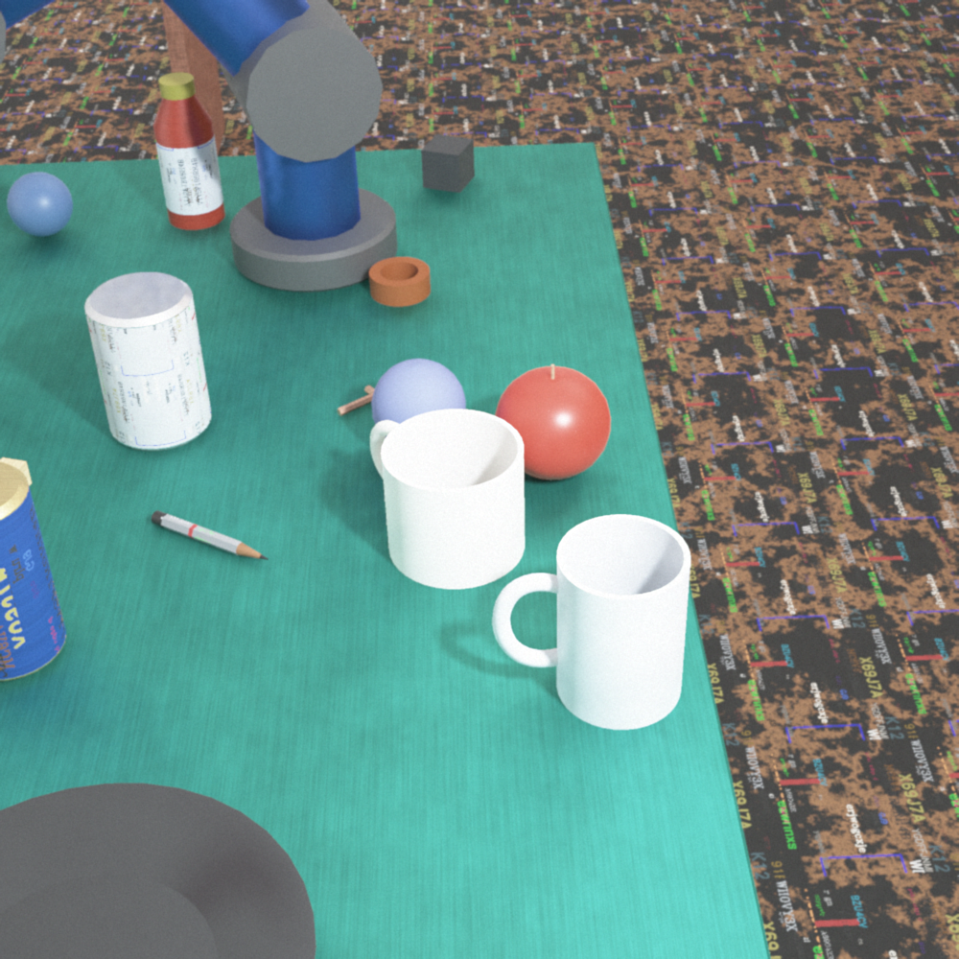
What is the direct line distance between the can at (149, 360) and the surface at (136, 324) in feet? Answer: 0.1 feet.
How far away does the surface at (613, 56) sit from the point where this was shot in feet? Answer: 13.0 feet.
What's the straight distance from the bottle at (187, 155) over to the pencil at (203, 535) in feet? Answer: 1.5 feet.
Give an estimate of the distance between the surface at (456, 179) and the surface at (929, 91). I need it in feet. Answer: 8.8 feet.
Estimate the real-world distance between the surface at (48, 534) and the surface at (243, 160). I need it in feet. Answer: 1.9 feet.
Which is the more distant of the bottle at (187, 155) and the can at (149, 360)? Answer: The bottle.
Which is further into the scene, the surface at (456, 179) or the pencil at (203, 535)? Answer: The surface at (456, 179).
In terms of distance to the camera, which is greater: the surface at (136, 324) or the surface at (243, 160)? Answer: The surface at (243, 160).
